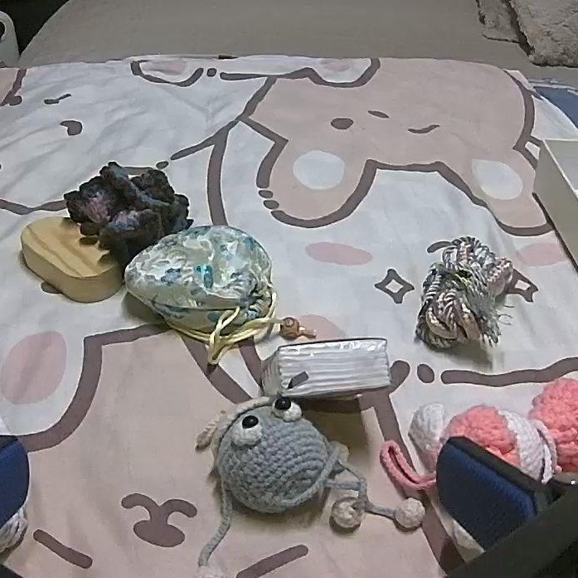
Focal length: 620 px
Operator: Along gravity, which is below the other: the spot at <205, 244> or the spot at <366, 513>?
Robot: the spot at <366, 513>
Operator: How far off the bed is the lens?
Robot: 270 mm
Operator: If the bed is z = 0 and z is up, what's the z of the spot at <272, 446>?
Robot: 42 mm
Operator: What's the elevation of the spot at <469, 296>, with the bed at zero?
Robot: 29 mm
